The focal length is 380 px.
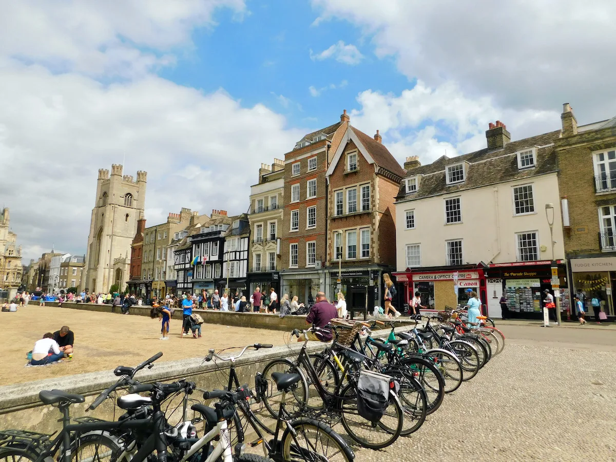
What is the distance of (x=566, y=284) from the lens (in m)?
20.8

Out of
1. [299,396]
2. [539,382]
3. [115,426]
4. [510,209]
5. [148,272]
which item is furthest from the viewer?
[148,272]

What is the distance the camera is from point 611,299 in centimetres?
1992

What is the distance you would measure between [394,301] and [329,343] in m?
22.9

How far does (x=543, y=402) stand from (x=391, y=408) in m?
3.07

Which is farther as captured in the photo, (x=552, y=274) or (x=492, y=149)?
(x=492, y=149)

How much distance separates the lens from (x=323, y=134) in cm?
3659

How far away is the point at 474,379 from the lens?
7414mm

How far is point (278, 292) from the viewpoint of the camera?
119 feet

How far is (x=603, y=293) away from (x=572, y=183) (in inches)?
242

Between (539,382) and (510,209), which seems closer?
(539,382)

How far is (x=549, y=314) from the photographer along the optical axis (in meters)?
20.7

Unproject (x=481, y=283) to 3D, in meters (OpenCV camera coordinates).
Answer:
(10.84, 3.25, 23.95)

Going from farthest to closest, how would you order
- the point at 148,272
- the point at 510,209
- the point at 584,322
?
the point at 148,272 > the point at 510,209 > the point at 584,322

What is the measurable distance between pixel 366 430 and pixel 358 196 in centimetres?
2766

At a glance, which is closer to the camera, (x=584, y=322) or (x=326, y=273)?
(x=584, y=322)

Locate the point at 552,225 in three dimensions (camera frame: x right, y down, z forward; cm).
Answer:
(1375, -30, 2158)

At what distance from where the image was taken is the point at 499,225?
2378 centimetres

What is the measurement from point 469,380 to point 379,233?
23193mm

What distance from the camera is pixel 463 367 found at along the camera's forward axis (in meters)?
7.08

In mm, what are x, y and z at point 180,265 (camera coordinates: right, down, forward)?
(-17606, 4730, 53188)

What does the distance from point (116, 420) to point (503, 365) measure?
7972 mm

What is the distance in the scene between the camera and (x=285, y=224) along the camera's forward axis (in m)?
37.7
